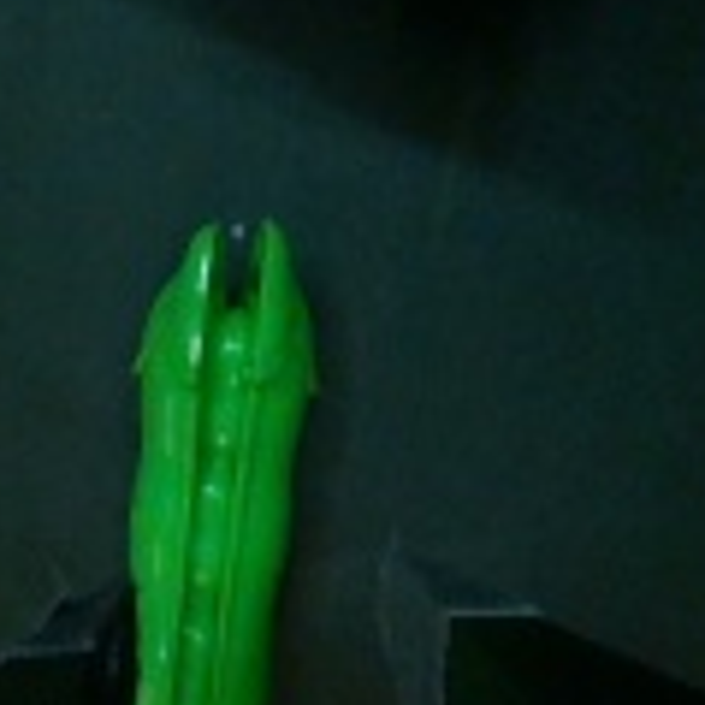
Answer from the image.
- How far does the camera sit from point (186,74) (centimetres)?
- Point (186,74) sits about 20.7 centimeters away.
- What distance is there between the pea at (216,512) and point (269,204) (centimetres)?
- Around 5.4 centimeters, point to point.
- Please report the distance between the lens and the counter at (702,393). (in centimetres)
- It's roughly 21.2 centimeters from the lens.
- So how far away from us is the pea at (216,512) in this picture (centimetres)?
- 18.6 centimeters from the camera.
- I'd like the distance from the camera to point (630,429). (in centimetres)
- The camera is 21.2 centimeters from point (630,429).
